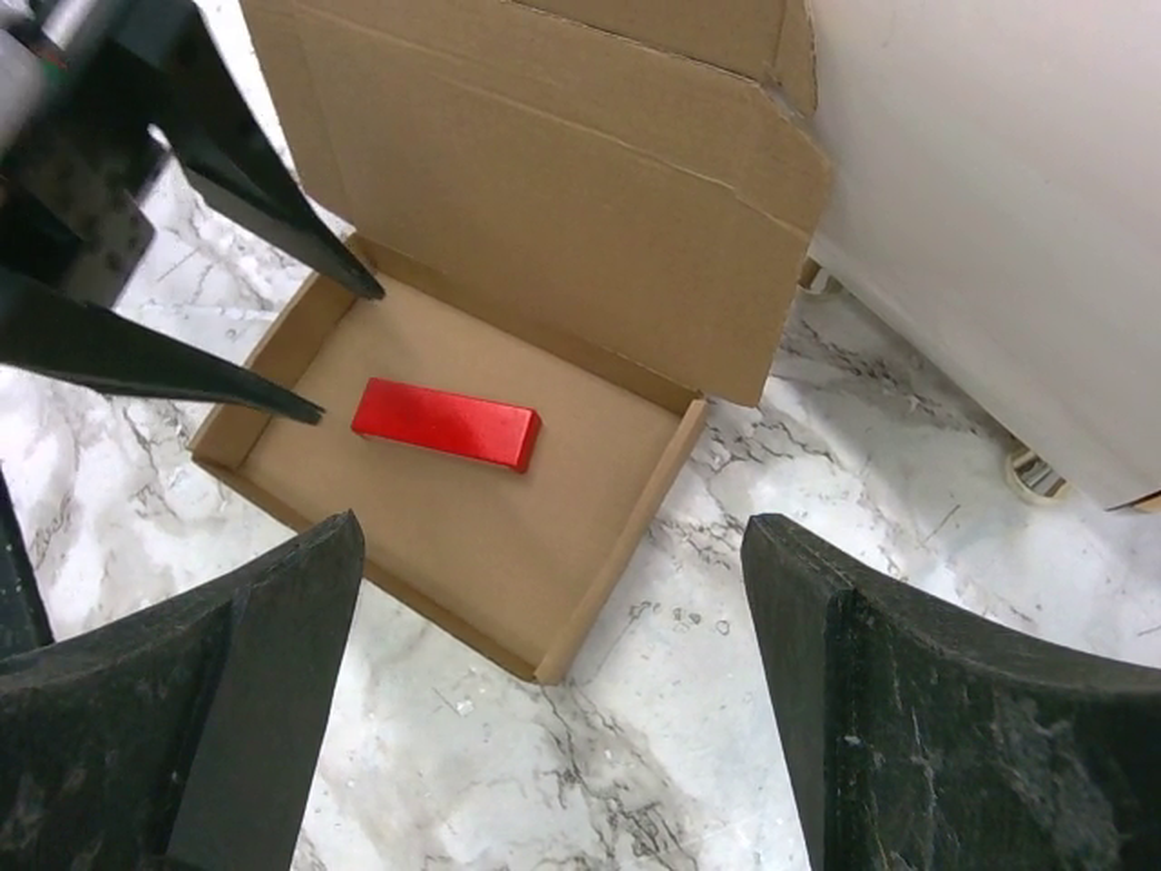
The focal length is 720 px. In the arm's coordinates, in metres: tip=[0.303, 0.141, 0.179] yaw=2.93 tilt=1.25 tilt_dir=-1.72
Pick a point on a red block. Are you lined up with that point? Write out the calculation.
Red block: at (458, 425)
Where the gripper would land, going straight down: (631, 618)
Offset right in the picture ≈ -0.075 m
Offset up in the picture ≈ 0.085 m
Picture right, in the arm's axes = (cos(yaw), sin(yaw)) = (cos(2.93), sin(2.93)) = (-0.978, 0.210)
Picture up, in the arm's axes = (-sin(yaw), cos(yaw)) = (-0.210, -0.978)
Move = offset right × picture right + offset up × picture up = -0.075 × (-0.978, 0.210) + 0.085 × (-0.210, -0.978) = (0.055, -0.099) m
New position = tip + move = (0.303, 0.141) + (0.055, -0.099) = (0.358, 0.042) m
Distance to move = √(0.055² + (-0.099)²) = 0.113 m
Lined up (within 0.02 m)? 0.113 ≥ 0.02, so no
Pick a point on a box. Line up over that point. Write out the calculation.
Box: at (583, 204)
Where the gripper would land, going straight down: (631, 618)
Offset right in the picture ≈ -0.003 m
Offset up in the picture ≈ 0.132 m
Picture right, in the arm's axes = (cos(yaw), sin(yaw)) = (cos(2.93), sin(2.93)) = (-0.978, 0.210)
Picture up, in the arm's axes = (-sin(yaw), cos(yaw)) = (-0.210, -0.978)
Move = offset right × picture right + offset up × picture up = -0.003 × (-0.978, 0.210) + 0.132 × (-0.210, -0.978) = (-0.025, -0.130) m
New position = tip + move = (0.303, 0.141) + (-0.025, -0.130) = (0.278, 0.011) m
Distance to move = √((-0.025)² + (-0.130)²) = 0.132 m
Lined up to begin with (within 0.02 m)? 0.132 ≥ 0.02, so no
